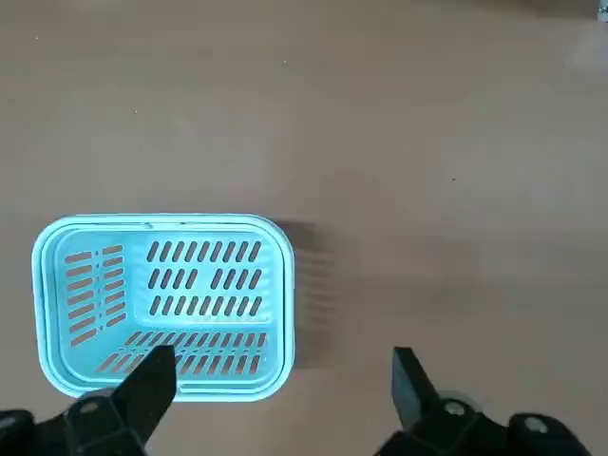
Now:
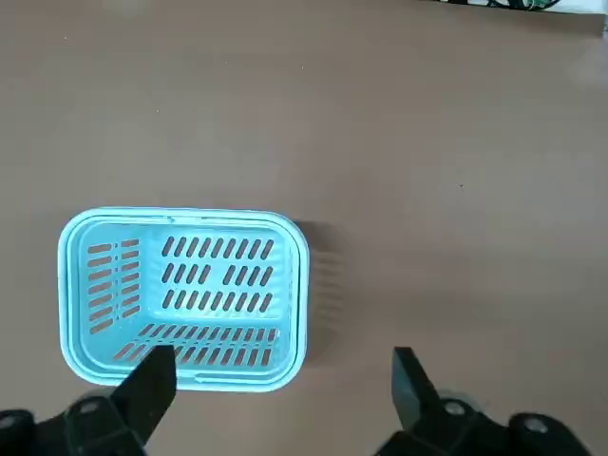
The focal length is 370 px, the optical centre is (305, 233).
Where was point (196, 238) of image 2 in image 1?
[181, 242]
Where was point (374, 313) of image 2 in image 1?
[367, 313]
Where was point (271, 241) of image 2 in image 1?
[258, 243]
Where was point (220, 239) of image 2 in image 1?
[206, 243]
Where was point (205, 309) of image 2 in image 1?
[193, 314]
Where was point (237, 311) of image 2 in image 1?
[227, 315]
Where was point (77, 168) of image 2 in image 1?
[56, 174]
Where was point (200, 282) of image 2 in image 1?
[188, 287]
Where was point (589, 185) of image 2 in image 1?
[585, 174]
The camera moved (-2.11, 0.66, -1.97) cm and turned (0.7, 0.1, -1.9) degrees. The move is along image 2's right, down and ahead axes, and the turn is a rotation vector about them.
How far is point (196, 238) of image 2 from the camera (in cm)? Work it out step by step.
Match in image 1: (181, 242)
Lens distortion: small
With the camera's turn undone = (181, 242) rotated by (-0.7, -0.1, 1.9) degrees = (180, 242)
Disparity in x = 180 - 196 = -16 px
Pixels from centre = 180 - 305 = -125 px
Depth = (focal length * move right - pixels from centre * move ahead) / disparity = (370 * (-2.11) - (-125) * (-1.97)) / (-16) = (-780.7 - 246.25) / (-16) = -1026.95 / (-16) = 64.2 cm
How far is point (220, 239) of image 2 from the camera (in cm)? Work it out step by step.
Match in image 1: (206, 243)
Lens distortion: small
With the camera's turn undone = (206, 243) rotated by (-0.7, -0.1, 1.9) degrees = (205, 244)
Disparity in x = 205 - 220 = -15 px
Pixels from centre = 205 - 305 = -100 px
Depth = (focal length * move right - pixels from centre * move ahead) / disparity = (370 * (-2.11) - (-100) * (-1.97)) / (-15) = (-780.7 - 197) / (-15) = -977.7 / (-15) = 65.2 cm
